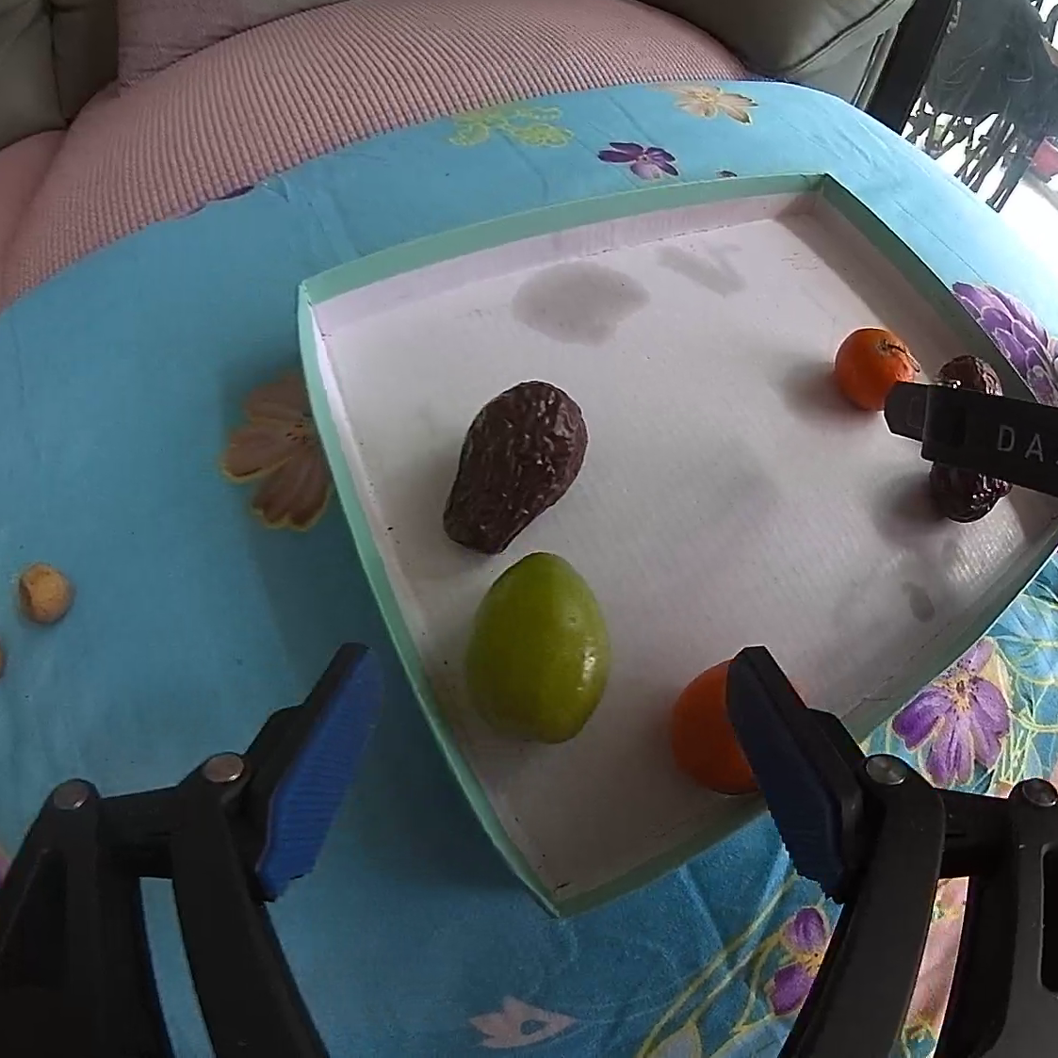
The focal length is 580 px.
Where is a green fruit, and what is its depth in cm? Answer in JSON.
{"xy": [540, 647], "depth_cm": 14.0}
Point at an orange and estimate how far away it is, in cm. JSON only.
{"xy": [703, 737], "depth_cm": 14.2}
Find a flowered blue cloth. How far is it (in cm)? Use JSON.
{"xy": [69, 439], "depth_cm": 19.9}
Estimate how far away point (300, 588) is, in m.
0.179
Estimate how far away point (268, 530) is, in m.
0.188
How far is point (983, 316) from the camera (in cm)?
26.6
